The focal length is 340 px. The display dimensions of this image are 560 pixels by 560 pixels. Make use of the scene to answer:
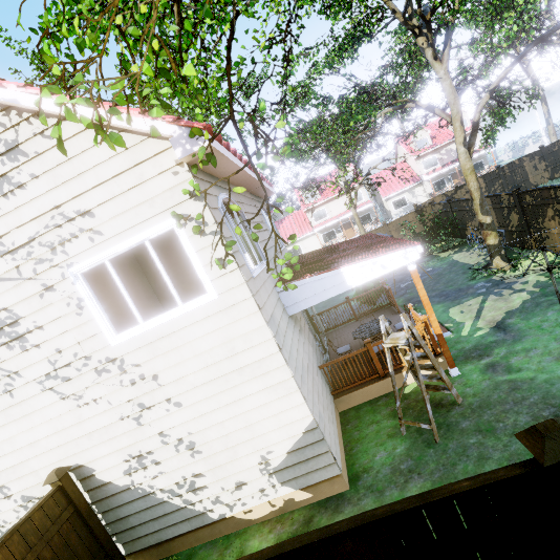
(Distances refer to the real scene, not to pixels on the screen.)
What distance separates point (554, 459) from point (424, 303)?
536cm

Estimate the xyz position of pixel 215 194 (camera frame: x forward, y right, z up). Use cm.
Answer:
(588, -109, 146)

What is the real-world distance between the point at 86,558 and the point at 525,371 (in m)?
8.72

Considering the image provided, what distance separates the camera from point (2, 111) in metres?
5.23

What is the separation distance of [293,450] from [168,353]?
8.89 ft

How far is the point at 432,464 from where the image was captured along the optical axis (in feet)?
17.9

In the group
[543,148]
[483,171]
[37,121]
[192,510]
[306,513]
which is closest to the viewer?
[37,121]

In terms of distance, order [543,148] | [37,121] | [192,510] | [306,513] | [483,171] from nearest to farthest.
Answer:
[37,121]
[306,513]
[192,510]
[543,148]
[483,171]

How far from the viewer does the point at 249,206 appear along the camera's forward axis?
891cm

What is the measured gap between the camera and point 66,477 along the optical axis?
5994mm

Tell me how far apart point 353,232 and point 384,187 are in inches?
284

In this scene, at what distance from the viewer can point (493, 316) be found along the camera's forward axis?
9.06m

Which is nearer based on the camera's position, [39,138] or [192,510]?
[39,138]

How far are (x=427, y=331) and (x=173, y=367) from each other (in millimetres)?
5678

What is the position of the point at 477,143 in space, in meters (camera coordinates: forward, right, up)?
(40.31, 24.41, 16.82)

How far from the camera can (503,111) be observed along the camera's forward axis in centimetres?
1200

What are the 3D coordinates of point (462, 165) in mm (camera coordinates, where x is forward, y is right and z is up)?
(11370, 6368, 3973)

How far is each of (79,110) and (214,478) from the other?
618 cm

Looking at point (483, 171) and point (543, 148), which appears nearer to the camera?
point (543, 148)

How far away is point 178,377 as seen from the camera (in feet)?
18.7

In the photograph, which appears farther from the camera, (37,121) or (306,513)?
(306,513)

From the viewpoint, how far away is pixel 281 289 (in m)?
7.35

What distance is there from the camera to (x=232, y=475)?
5.96 meters
